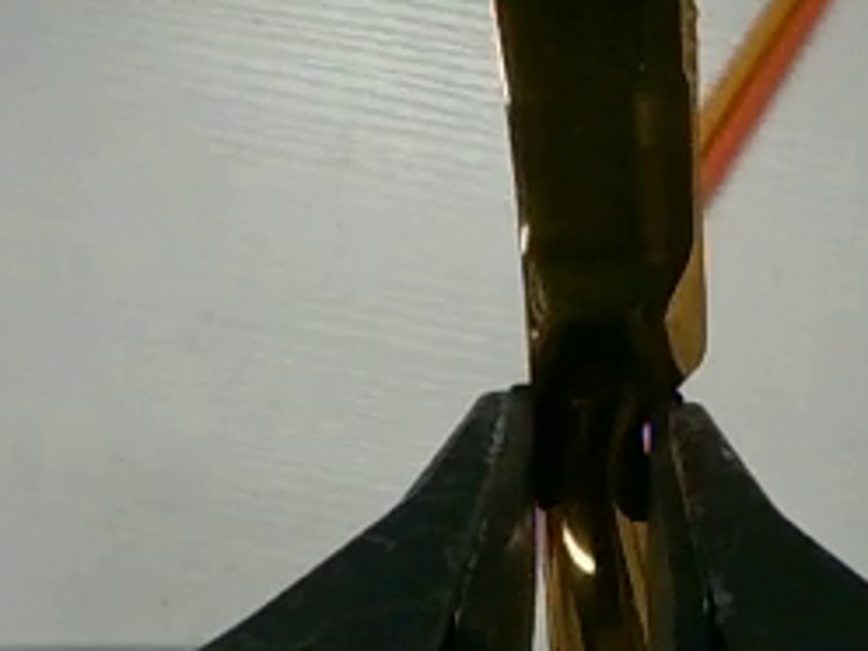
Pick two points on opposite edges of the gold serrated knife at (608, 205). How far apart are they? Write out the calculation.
Physical span: about 1.7 cm
Edge pixels: (520, 213), (694, 198)
Span in the image = sqrt((694 - 520)^2 + (213 - 198)^2) = 175 px
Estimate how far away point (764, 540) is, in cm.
9.9
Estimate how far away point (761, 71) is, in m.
0.341
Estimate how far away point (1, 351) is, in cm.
37.1
